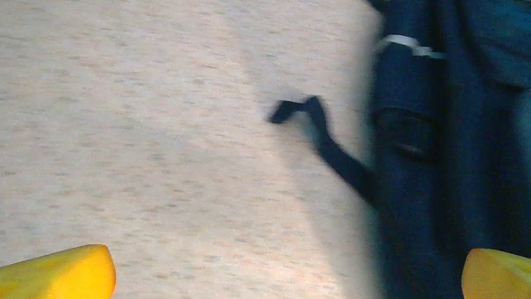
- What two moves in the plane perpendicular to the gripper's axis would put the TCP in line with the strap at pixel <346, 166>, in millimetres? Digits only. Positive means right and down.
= [48, 80]
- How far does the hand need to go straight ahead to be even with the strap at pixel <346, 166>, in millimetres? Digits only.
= 184
